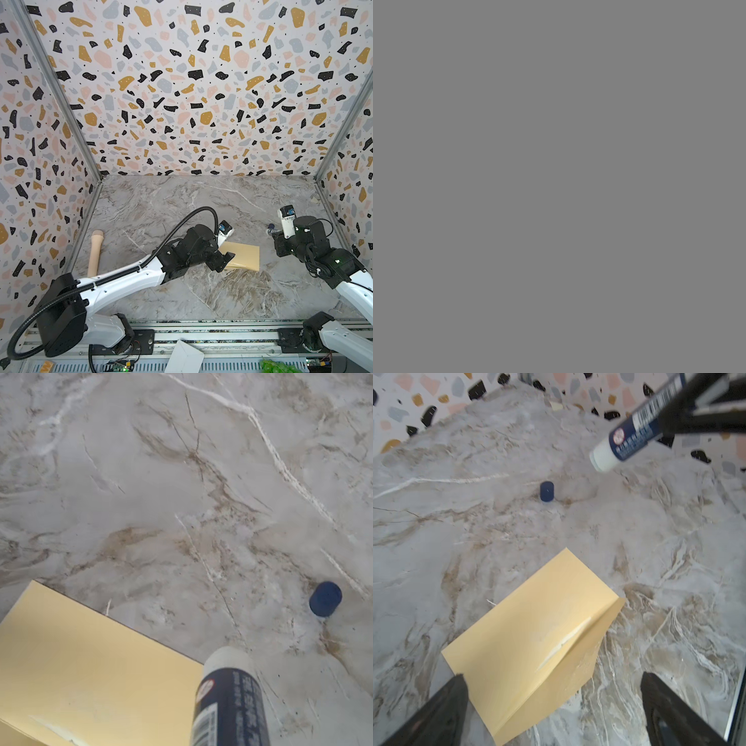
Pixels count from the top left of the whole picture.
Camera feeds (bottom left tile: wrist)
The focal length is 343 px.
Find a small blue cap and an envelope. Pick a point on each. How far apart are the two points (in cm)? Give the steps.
Small blue cap: at (324, 599), depth ≈ 31.5 cm
Envelope: at (68, 675), depth ≈ 30.3 cm
Offset across the image ≈ 23.8 cm
Depth offset = 31.5 - 30.3 = 1.2 cm
Distance = sqrt(offset across the image^2 + depth offset^2) = sqrt(23.8^2 + 1.2^2) = 23.8 cm
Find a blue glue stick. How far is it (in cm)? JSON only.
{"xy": [229, 705], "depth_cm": 10.7}
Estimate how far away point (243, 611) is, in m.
0.33
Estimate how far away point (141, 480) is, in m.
0.39
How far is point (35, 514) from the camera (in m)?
0.37
